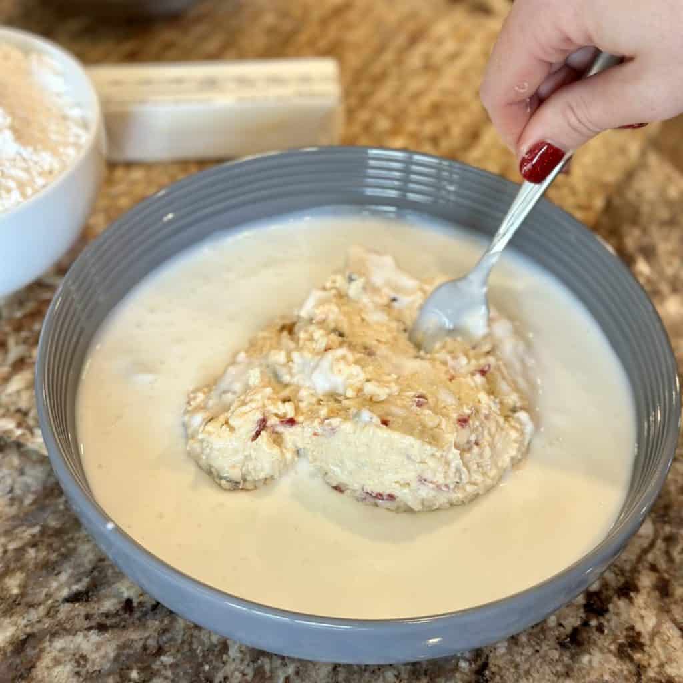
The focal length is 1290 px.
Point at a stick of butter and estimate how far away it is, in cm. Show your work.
Pixel: (219, 109)
Opposite edges: (104, 113), (339, 103)
Apparent span = √((339 − 104)² + (113 − 103)²) = 235 px
Actual span ≈ 10.3 cm
Distance from the camera = focal length × actual span ÷ apparent span = 1290 × 10.3 ÷ 235 = 56.5 cm
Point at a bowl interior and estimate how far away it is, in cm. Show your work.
Pixel: (380, 196)
Opposite edges: (79, 263), (667, 344)
Apparent span = √((667 − 79)² + (344 − 263)²) = 594 px
Actual span ≈ 22.1 cm
Distance from the camera = focal length × actual span ÷ apparent span = 1290 × 22.1 ÷ 594 = 48.0 cm
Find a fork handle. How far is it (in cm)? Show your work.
Pixel: (537, 189)
Opposite edges: (487, 269), (610, 56)
Apparent span = √((610 − 487)² + (269 − 56)²) = 246 px
Actual span ≈ 8.5 cm
Distance from the camera = focal length × actual span ÷ apparent span = 1290 × 8.5 ÷ 246 = 44.6 cm
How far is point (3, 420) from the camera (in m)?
0.463
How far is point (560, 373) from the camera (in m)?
0.465
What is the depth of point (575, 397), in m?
0.457
